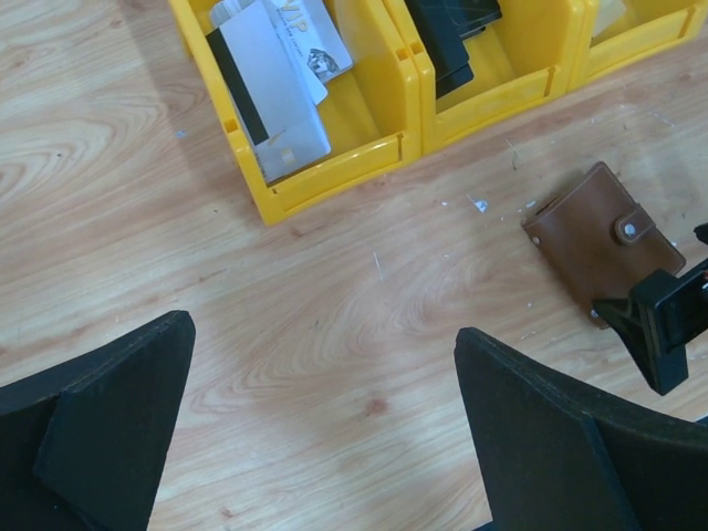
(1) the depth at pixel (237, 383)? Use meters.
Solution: Pixel (237, 383) sits about 0.338 m away.
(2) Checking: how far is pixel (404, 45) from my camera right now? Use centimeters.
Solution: The camera is 29.1 cm from pixel (404, 45).
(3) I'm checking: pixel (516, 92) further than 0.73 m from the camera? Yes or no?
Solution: no
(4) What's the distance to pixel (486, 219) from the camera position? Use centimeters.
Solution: It's roughly 37.8 cm from the lens.
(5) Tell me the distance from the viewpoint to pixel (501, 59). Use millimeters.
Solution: Estimated at 383 mm.
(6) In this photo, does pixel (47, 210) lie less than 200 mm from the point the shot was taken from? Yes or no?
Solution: no
